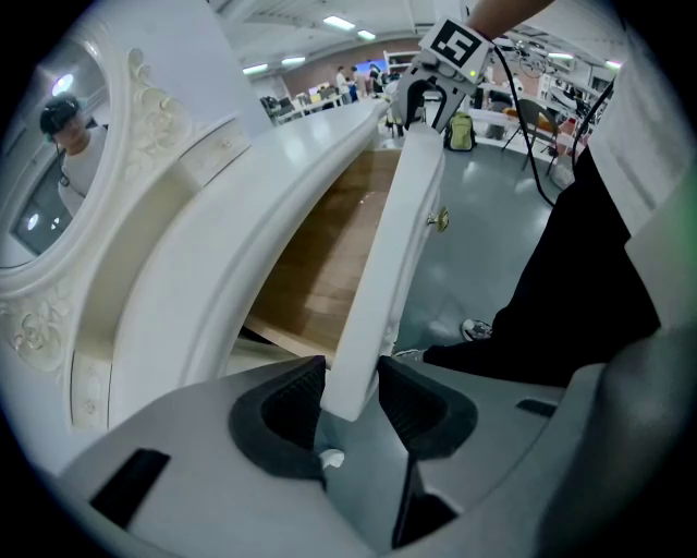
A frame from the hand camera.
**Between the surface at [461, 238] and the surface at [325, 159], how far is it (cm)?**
Approx. 109cm

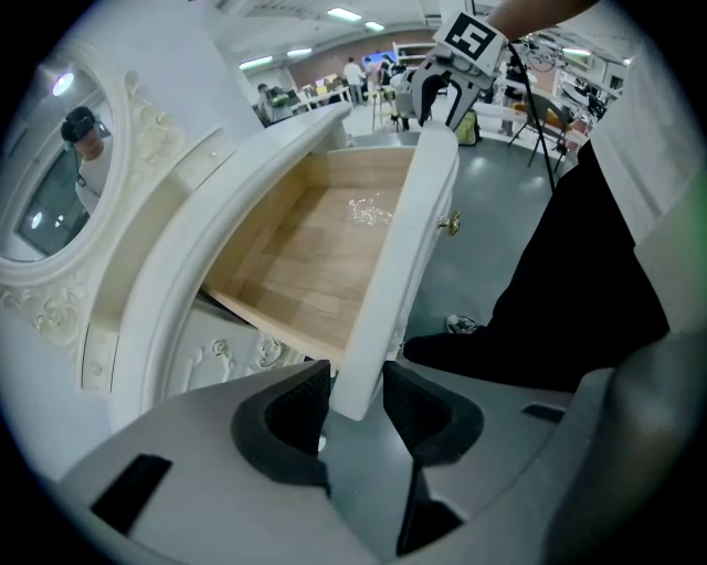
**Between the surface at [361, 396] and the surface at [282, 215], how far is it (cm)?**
Approx. 35cm

